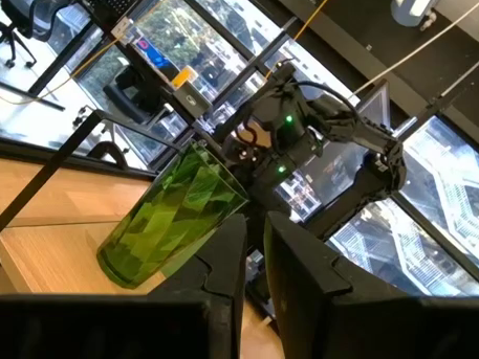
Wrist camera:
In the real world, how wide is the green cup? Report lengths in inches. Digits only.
2.8
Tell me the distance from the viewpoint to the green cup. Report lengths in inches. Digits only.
13.2
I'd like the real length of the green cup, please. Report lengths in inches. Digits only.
6.7
